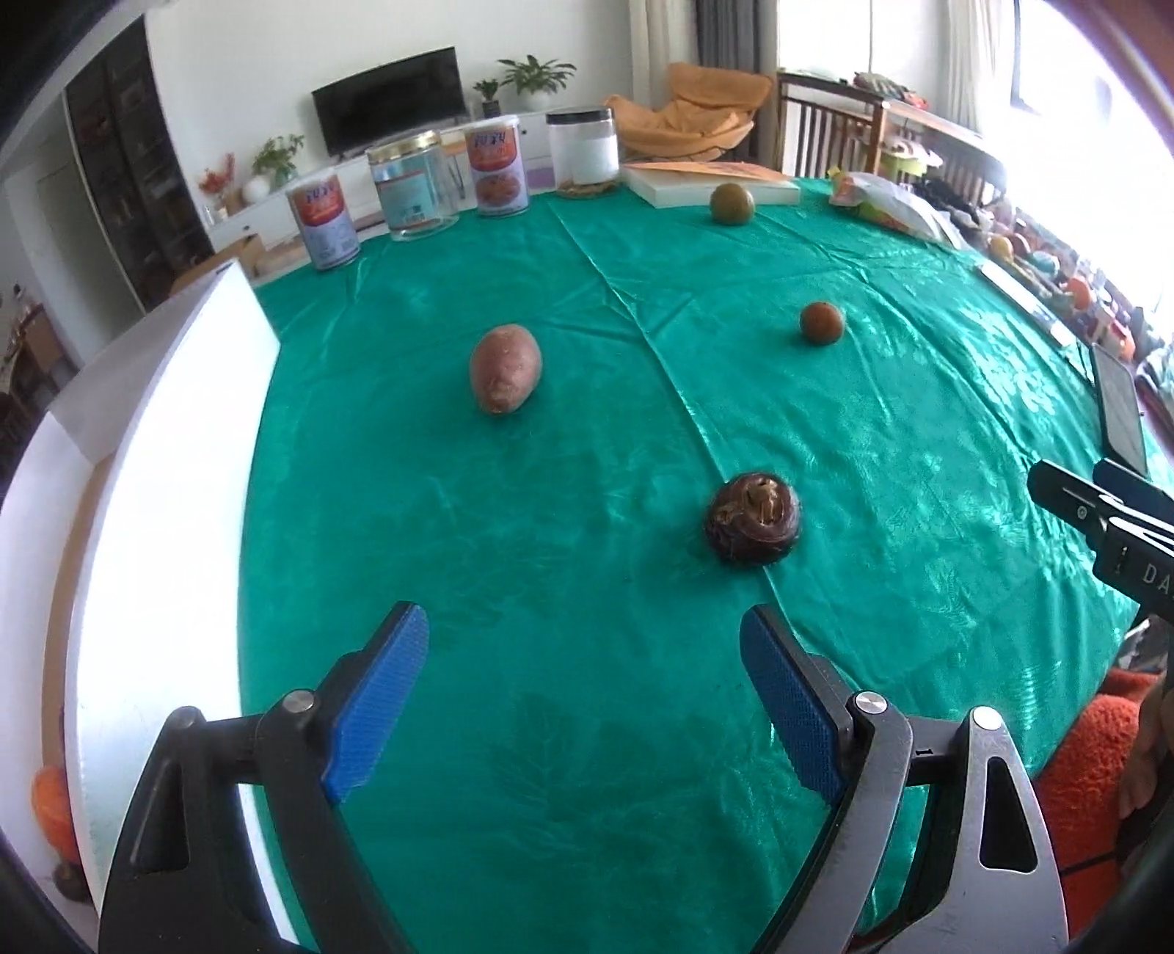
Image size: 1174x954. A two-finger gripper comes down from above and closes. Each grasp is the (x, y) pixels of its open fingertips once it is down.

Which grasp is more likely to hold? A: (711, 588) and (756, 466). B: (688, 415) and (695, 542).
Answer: A

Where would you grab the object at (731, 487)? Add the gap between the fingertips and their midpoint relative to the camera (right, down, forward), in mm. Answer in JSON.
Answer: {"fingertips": [[688, 499], [814, 555]], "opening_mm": 63, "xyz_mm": [75, 18, 189]}

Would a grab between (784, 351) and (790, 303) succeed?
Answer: No

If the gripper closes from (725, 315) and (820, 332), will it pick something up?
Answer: No

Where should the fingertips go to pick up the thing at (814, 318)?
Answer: [[772, 321], [863, 341]]

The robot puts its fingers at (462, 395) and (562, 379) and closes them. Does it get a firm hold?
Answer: Yes

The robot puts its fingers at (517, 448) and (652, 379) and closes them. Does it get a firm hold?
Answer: No

